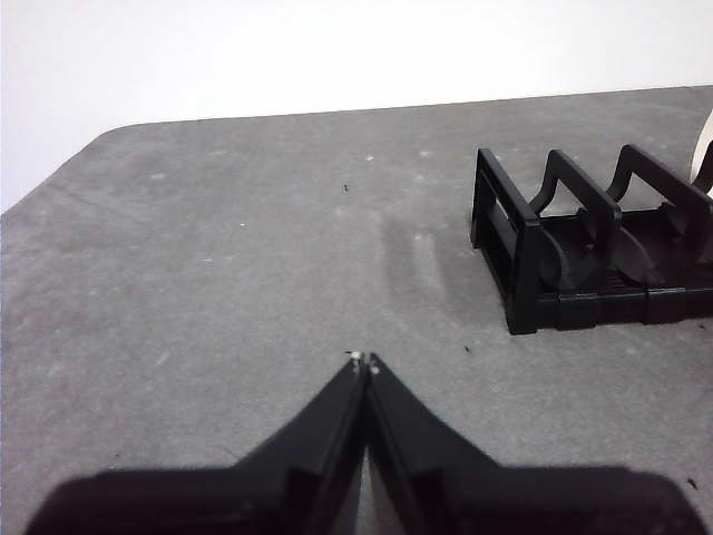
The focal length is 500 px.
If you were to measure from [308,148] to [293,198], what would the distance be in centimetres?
14.7

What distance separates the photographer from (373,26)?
713 mm

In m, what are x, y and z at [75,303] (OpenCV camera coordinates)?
(-0.211, 0.026, 0.370)

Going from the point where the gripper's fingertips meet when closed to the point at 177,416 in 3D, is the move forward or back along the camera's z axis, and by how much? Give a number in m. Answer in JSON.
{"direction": "forward", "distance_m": 0.143}

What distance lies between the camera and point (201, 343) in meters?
0.325

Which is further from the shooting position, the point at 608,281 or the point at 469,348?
the point at 608,281

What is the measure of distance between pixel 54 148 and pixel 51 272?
45.7cm

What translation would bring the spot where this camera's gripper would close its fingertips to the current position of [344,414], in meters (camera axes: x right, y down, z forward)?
(-0.004, 0.001, -0.036)

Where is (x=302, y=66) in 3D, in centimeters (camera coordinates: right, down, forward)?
(-9.1, -29.3, 73.6)

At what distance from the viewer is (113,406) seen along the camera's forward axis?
0.933 feet

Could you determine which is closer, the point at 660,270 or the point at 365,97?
the point at 660,270

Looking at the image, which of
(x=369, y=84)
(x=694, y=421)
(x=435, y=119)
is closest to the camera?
(x=694, y=421)

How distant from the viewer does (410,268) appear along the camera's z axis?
0.389m

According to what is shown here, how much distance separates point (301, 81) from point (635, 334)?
0.597m

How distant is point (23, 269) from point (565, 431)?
1.383ft

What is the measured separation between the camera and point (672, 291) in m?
0.312

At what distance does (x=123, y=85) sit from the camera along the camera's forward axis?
2.408ft

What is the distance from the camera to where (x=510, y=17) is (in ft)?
2.340

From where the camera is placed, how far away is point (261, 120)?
2.432ft

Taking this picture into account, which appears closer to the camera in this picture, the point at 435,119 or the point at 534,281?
the point at 534,281

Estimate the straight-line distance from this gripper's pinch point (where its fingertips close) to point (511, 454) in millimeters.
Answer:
148

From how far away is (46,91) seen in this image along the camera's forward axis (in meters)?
0.728

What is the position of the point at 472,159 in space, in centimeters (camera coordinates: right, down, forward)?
(12.1, -12.2, 56.8)

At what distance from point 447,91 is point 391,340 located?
1.821 ft

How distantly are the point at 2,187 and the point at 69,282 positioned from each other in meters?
0.528

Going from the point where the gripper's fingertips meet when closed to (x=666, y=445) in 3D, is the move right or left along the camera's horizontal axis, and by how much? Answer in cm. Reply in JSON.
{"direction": "right", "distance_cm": 14.6}

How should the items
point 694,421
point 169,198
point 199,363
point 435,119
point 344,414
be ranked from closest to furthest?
point 344,414 < point 694,421 < point 199,363 < point 169,198 < point 435,119
